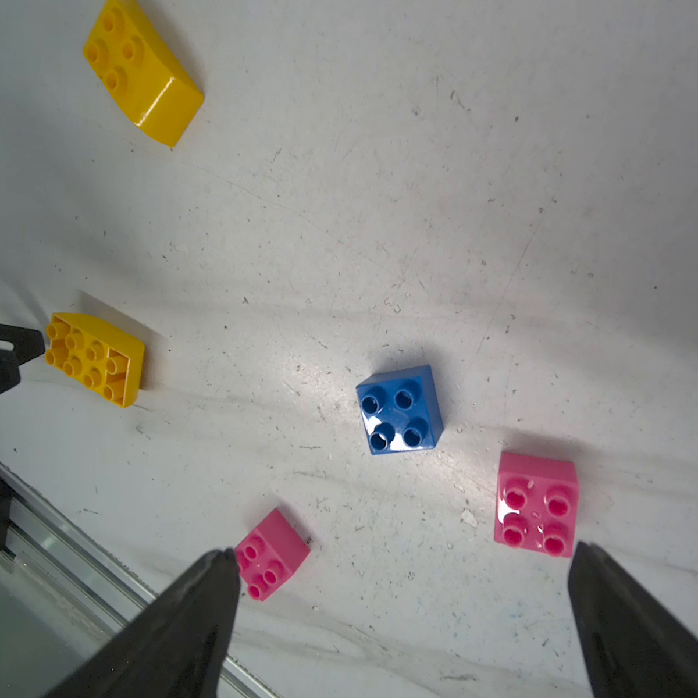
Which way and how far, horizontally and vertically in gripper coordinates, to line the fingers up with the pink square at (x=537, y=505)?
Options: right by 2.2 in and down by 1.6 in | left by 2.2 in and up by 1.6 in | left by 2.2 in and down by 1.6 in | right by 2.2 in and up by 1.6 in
right by 2.2 in and down by 1.6 in
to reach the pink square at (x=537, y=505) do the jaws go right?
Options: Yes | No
Yes
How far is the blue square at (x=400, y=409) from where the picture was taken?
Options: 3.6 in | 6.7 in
6.7 in
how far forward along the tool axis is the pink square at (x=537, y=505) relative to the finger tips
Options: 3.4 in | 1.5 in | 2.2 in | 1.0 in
2.2 in
